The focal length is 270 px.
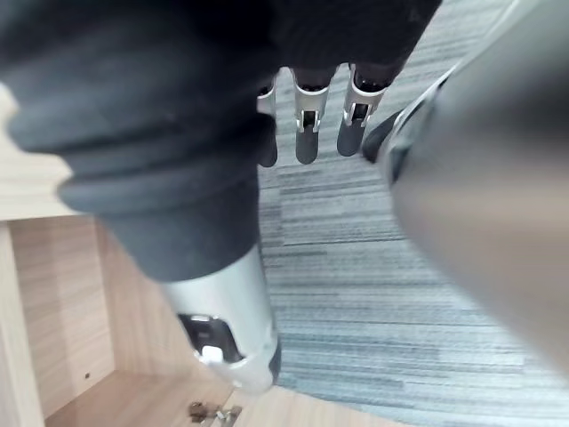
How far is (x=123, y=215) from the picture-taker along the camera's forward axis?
0.142 ft

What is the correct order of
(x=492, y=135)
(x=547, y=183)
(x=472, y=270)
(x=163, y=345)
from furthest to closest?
(x=163, y=345), (x=472, y=270), (x=492, y=135), (x=547, y=183)

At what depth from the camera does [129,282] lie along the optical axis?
2.176 ft

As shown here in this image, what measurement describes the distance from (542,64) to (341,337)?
60.5cm

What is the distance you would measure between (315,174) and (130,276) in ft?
1.66

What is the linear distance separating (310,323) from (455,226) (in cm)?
53.7

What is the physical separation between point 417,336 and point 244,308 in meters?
0.63

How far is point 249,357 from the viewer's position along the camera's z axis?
0.07 metres

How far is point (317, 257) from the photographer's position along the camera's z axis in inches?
23.94

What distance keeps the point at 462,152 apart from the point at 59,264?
73.9cm

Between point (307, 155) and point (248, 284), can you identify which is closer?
point (248, 284)

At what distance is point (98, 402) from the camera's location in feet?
1.90

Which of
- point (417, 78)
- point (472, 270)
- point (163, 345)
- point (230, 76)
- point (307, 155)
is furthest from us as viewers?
point (163, 345)

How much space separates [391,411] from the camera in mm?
596

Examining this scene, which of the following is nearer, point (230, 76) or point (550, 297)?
point (230, 76)

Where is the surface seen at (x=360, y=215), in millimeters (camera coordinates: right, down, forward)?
(181, -16, 574)

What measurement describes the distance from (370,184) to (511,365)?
45.4 cm

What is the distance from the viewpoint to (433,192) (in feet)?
0.52

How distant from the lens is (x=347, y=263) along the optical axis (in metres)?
0.59

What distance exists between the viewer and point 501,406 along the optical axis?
0.54 m

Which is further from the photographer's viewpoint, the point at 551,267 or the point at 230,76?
the point at 551,267

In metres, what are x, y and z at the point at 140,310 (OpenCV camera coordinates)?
(-0.332, 0.215, 0.662)

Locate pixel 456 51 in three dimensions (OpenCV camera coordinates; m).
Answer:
(0.327, -0.311, 0.483)
